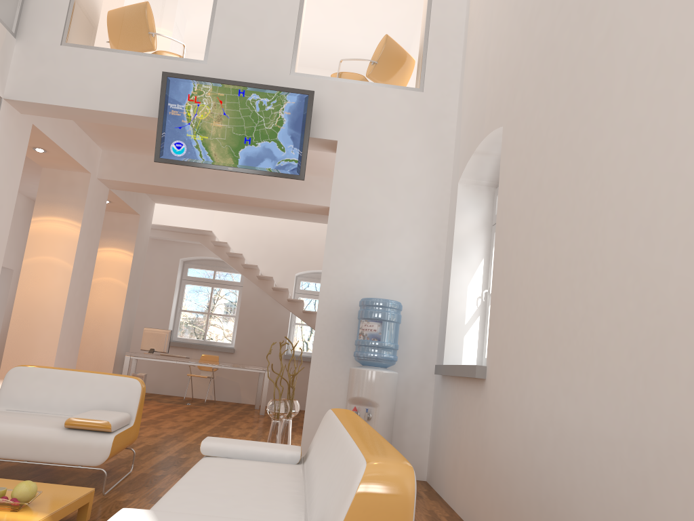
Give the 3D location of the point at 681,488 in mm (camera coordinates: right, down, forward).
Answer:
(956, 650, 1717)

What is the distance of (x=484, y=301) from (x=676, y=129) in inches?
132

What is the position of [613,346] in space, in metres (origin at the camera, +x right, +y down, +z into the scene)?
(0.98, 0.31, 2.21)

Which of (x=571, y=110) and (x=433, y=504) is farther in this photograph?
(x=433, y=504)

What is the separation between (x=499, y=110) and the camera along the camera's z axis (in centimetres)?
424

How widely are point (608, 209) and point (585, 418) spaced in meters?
0.83

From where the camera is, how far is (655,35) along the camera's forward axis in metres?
2.17

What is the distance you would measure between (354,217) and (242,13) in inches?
90.7

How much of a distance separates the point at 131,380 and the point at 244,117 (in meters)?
2.58

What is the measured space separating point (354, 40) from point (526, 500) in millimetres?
4573

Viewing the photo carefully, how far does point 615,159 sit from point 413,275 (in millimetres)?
3235

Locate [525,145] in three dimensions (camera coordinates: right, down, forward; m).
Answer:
(1.06, -0.68, 3.55)

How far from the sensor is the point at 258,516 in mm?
2029

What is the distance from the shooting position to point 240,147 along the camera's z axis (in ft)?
18.2

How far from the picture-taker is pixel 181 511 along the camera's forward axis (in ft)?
6.54

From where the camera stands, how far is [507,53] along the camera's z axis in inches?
165

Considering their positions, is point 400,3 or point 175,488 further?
point 400,3

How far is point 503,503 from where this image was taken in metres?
3.20

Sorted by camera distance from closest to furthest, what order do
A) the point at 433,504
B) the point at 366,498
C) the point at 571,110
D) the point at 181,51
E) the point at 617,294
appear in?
the point at 366,498 → the point at 617,294 → the point at 571,110 → the point at 433,504 → the point at 181,51

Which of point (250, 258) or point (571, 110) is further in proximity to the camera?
point (250, 258)

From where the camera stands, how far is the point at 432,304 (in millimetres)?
5496

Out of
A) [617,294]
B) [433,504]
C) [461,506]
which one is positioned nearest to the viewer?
[617,294]

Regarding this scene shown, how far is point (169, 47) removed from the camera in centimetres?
581
